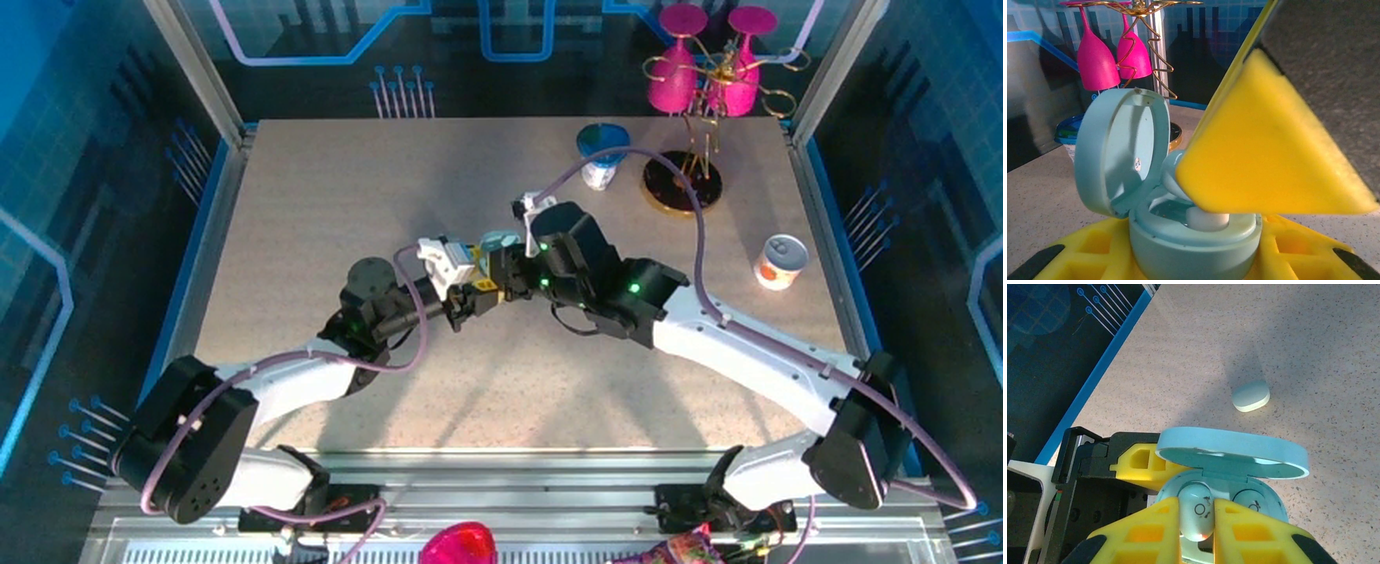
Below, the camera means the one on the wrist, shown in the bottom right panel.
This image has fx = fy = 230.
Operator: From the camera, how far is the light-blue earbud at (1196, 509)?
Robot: 8.5 centimetres.
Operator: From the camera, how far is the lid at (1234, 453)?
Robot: 7.5 centimetres.
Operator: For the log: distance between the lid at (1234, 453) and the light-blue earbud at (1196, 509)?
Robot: 2.7 centimetres.
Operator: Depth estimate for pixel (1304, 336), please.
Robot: 38.3 centimetres.
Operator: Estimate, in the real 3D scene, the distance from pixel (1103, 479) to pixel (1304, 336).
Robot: 39.6 centimetres.
